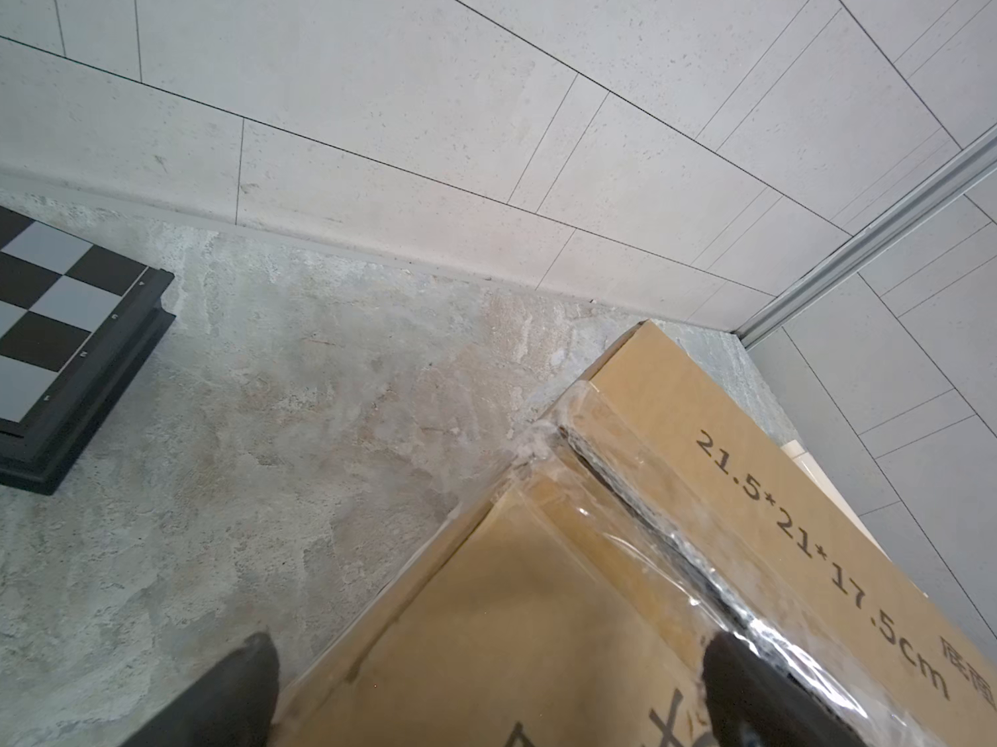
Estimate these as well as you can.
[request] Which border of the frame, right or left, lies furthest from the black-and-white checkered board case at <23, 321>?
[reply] Right.
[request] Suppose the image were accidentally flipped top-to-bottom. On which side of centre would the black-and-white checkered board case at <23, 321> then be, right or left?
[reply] Left.
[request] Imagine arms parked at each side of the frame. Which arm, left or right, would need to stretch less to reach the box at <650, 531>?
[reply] Right.
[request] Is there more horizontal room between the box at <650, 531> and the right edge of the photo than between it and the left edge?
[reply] No.
